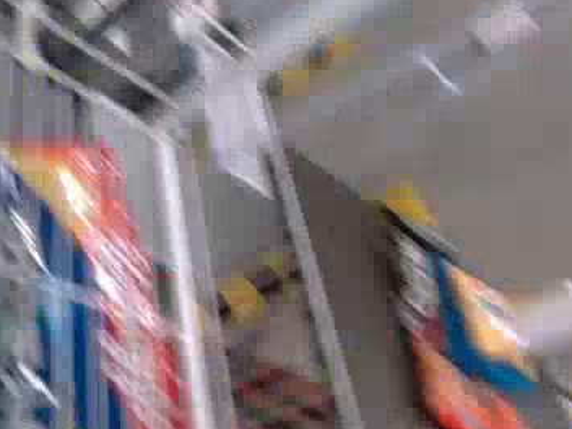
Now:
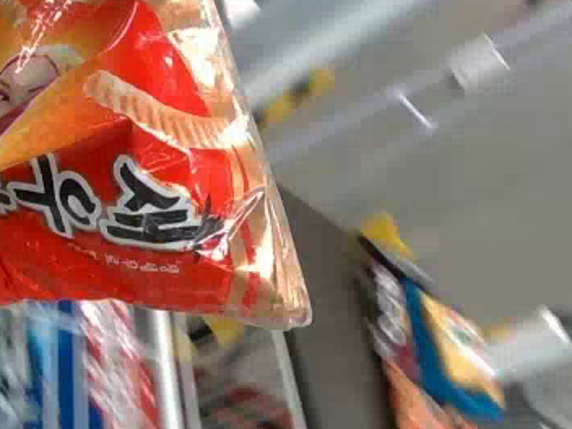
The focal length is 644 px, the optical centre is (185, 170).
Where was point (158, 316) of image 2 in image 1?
[180, 289]
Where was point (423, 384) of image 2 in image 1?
[451, 357]
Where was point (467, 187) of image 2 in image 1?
[494, 154]
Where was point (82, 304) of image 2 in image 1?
[97, 275]
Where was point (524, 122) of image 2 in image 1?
[555, 85]
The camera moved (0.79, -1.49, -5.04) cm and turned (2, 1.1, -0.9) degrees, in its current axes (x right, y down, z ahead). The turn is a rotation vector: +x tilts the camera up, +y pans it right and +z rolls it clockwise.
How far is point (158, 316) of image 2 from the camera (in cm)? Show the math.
In image 1: (180, 289)
Lens distortion: small
Without the rotation = (180, 289) rotated by (-2, -1.1, 0.9) degrees = (165, 312)
Parallax in x = 165 - 158 = 7 px, too small to triangulate
Depth by eye ~ 48.5 cm
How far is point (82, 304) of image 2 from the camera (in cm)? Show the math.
In image 1: (97, 275)
Lens distortion: small
Without the rotation = (97, 275) rotated by (-2, -1.1, 0.9) degrees = (82, 297)
Parallax in y = 297 - 304 = -7 px, too small to triangulate
Depth by eye ~ 44.9 cm
